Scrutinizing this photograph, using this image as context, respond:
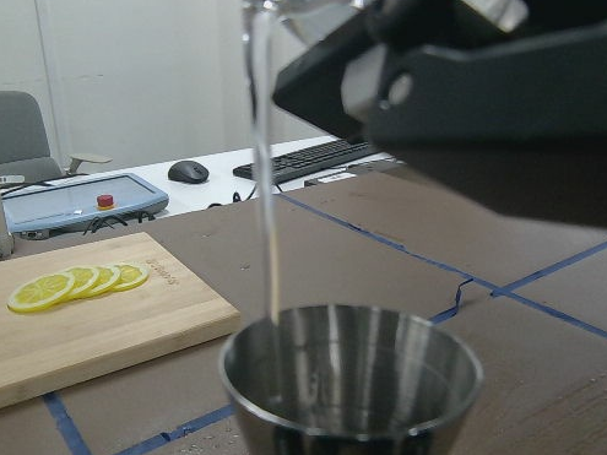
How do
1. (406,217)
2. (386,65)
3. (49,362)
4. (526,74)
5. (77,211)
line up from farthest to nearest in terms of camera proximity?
(77,211) > (406,217) > (49,362) > (386,65) > (526,74)

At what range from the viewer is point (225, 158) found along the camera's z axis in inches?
59.26

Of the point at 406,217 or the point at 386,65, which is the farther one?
the point at 406,217

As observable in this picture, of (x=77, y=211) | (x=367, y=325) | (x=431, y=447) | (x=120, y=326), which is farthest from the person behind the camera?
(x=77, y=211)

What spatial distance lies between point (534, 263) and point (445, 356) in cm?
43.6

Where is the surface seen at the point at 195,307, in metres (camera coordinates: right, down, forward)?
(-0.093, 0.069, 0.491)

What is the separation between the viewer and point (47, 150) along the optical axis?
207.9cm

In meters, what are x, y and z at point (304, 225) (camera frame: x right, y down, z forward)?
(0.002, -0.003, 0.735)

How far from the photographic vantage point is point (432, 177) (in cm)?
8.5

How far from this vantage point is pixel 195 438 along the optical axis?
0.362 m

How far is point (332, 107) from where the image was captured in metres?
0.127

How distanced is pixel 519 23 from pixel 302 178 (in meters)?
1.227

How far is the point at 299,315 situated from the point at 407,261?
15.76 inches

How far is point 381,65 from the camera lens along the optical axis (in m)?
0.093

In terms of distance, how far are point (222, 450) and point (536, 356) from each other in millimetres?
255

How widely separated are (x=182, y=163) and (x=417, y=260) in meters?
0.822

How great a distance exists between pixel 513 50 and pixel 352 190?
0.810m

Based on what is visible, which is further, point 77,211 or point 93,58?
point 93,58

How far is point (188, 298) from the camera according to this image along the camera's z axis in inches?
19.89

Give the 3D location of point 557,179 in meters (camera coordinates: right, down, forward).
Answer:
(0.030, -0.006, 0.069)

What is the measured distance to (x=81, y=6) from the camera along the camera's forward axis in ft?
7.793

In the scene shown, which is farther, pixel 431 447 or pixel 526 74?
pixel 431 447

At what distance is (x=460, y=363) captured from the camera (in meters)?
0.226
